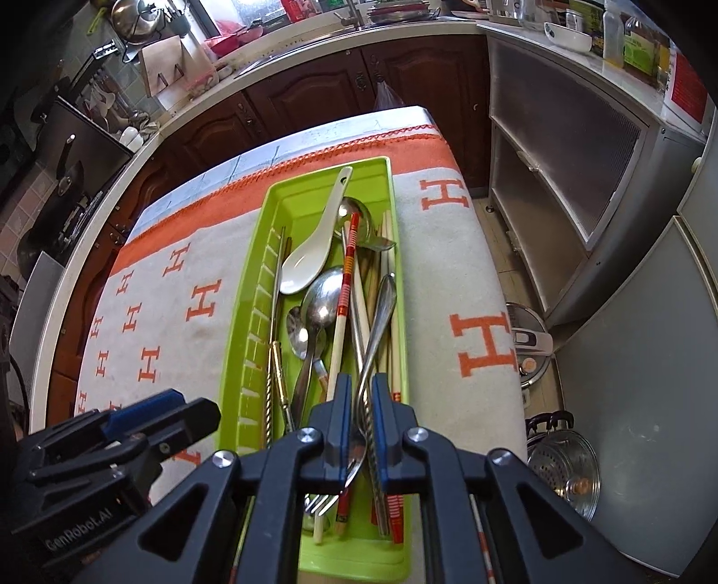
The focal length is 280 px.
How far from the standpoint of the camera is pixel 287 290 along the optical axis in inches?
8.51

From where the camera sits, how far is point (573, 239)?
1.480 feet

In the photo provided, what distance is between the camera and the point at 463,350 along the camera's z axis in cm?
17.1

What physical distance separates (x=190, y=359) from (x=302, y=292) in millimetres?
137

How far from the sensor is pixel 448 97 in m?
0.64

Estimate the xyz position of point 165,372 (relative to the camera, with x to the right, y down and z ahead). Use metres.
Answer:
(-0.208, 0.067, 0.235)

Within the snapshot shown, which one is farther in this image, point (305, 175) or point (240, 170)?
point (240, 170)

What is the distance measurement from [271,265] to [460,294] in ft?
0.51

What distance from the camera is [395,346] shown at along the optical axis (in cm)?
16.7

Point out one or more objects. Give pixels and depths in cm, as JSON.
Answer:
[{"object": "fork", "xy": [382, 310], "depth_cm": 18.1}, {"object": "lime green tray", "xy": [245, 360], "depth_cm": 17.7}, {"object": "grey cabinet", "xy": [561, 171], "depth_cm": 41.1}, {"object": "white ceramic spoon", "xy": [310, 256], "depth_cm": 22.3}, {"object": "red-banded chopstick", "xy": [343, 292], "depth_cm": 19.0}]

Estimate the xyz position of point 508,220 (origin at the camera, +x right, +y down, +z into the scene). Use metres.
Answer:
(0.511, -0.307, 0.813)

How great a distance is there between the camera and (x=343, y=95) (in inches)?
25.16

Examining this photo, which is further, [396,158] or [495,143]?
[495,143]

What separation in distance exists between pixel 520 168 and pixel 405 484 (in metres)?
0.85

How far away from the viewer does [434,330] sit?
183 millimetres

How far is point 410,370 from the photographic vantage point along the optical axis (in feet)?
0.58

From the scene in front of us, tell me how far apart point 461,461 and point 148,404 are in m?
0.16

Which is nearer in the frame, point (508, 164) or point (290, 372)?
point (290, 372)
